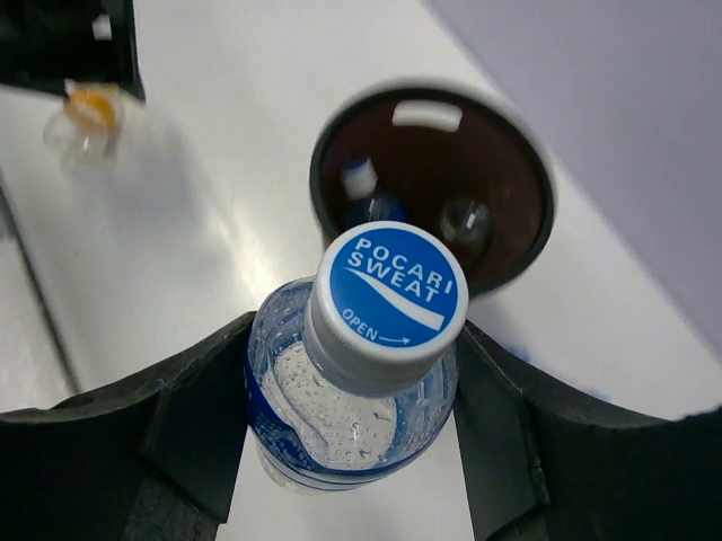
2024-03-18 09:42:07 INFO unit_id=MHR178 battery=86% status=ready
So how far away from us is the blue-labelled bottle at pixel (389, 295) in this picture? Give it in inches. Reply in plain English.
Looks like 3.4 inches.
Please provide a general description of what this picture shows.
The picture shows a black two-fingered gripper holding a Pocari Sweat bottle with a blue and white cap above a pale surface, with a dark round container of bottles behind it.
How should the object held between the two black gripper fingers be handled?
It should be held firmly but without excessive force, so that the plastic bottle is neither crushed nor dropped.
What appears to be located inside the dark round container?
Bottles
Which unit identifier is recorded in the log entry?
MHR178
